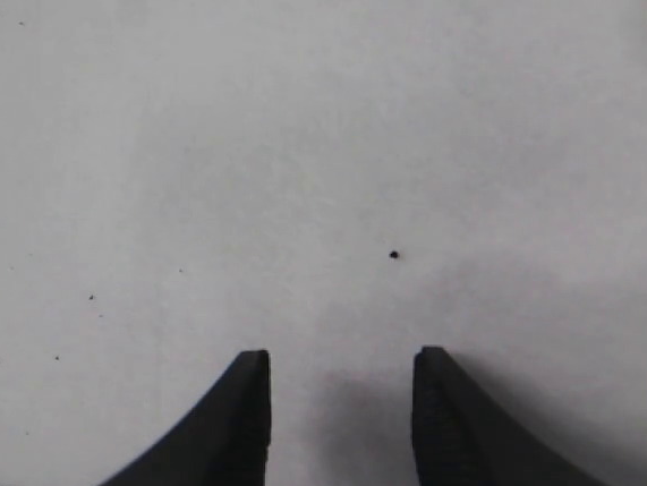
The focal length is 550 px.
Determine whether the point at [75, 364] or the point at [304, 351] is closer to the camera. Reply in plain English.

The point at [75, 364] and the point at [304, 351] differ in depth, and the closer of them is the point at [304, 351].

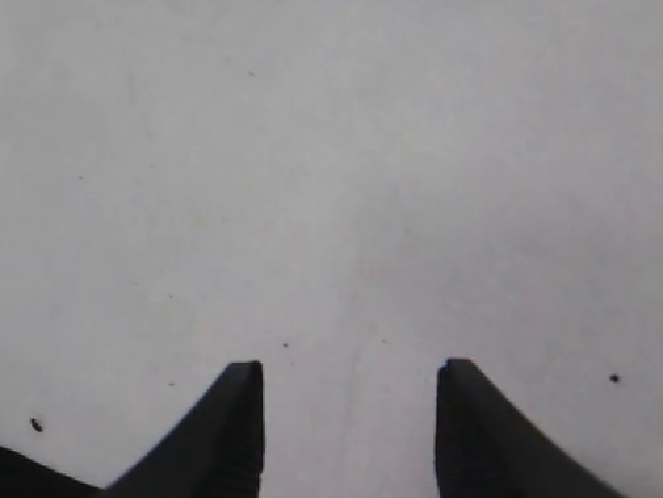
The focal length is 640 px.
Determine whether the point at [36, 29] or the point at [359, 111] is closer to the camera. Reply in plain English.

The point at [36, 29] and the point at [359, 111] differ in depth, and the closer of them is the point at [359, 111].

